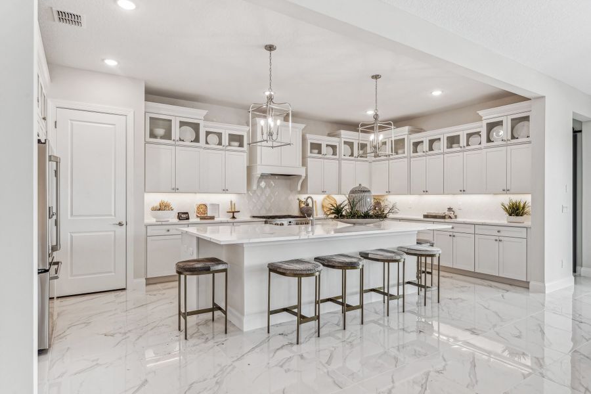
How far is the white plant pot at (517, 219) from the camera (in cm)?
507.8
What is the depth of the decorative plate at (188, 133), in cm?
546.5
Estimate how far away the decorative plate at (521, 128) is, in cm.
505.5
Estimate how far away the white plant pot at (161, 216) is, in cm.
507.8
